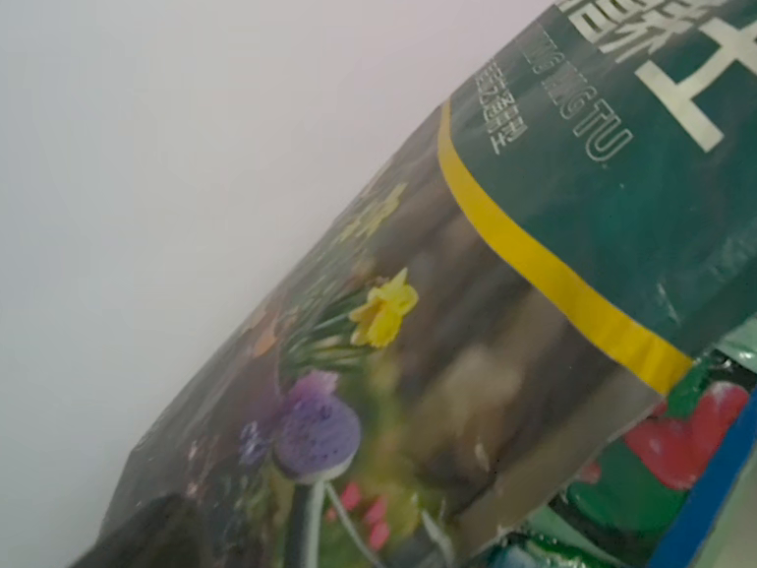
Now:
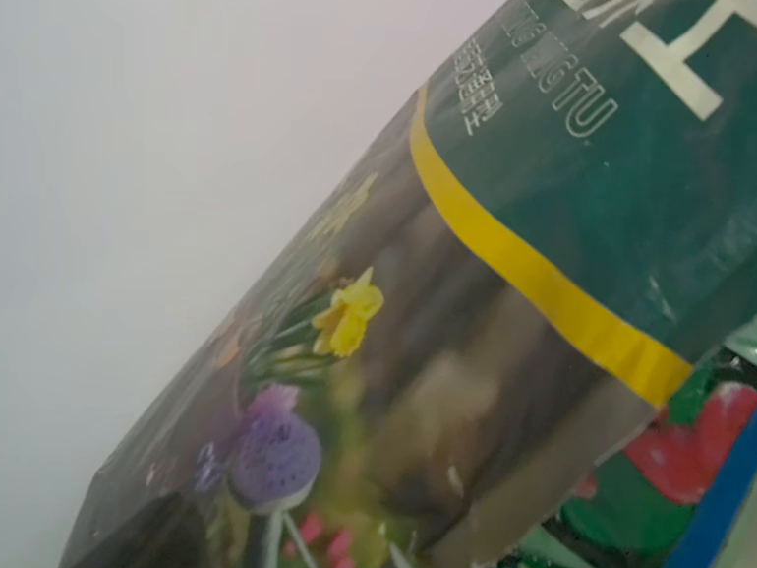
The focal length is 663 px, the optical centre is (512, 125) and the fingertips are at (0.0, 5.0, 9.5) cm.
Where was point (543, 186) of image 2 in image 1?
[565, 202]
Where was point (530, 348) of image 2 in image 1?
[551, 343]
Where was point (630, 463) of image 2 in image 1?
[630, 451]
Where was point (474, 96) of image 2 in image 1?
[499, 118]
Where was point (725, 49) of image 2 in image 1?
[727, 91]
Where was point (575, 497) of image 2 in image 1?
[579, 481]
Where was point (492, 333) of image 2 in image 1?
[517, 329]
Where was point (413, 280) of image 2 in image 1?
[445, 281]
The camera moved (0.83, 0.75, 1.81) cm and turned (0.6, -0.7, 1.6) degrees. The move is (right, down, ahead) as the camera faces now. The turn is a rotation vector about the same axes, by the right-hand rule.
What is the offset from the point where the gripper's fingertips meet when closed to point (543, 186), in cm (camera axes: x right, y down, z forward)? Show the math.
Same point in image 1: (565, 202)
Lens distortion: small
With the camera's turn undone = (565, 202) rotated by (-0.6, 0.7, -1.6) degrees = (575, 208)
Shift in x = 575 - 543 = 32 px
Pixels from centre = 575 - 512 = 63 px
Depth = (focal length * move right - pixels from centre * move ahead) / shift = (663 * 0.83 - 63 * 1.81) / 32 = (550.29 - 114.03) / 32 = 436.26 / 32 = 13.6 cm
Right of the camera = (x - centre x) * depth / focal length = (543 - 512) * 13.6 / 663 = 0.6 cm
Down from the camera = (y - centre y) * depth / focal length = (186 - 125) * 13.6 / 663 = 1.3 cm
Offset = (right, down, depth) - fingertips = (0.6, 1.3, 13.6) - (0.0, 5.0, 9.5) = (0.6, -3.7, 4.1) cm
Would closing now pinch that exact spot? no
